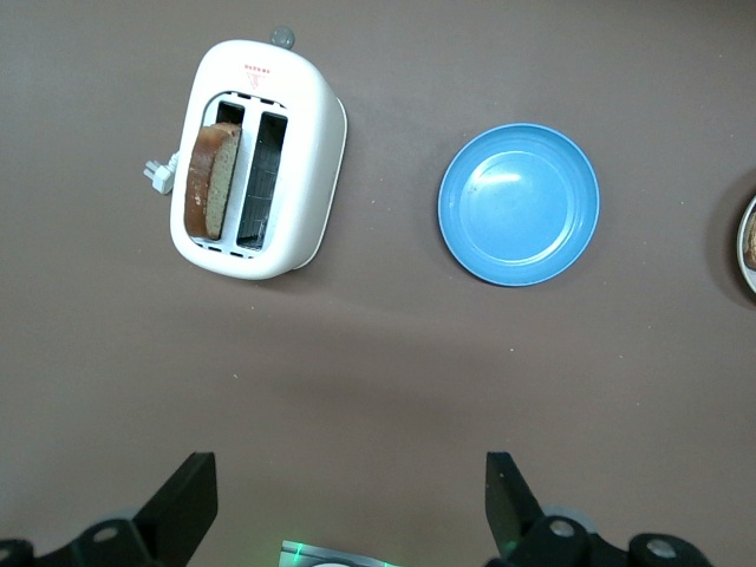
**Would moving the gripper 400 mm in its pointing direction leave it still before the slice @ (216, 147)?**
No

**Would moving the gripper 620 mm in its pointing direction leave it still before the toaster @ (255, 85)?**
No

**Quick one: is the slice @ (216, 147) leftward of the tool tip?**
Yes

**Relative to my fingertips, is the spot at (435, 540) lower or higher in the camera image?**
Lower

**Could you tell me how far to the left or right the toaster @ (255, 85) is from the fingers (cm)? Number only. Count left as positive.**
10.6

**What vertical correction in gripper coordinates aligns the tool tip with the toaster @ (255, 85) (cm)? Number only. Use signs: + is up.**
22.5

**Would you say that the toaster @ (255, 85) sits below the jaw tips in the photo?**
No

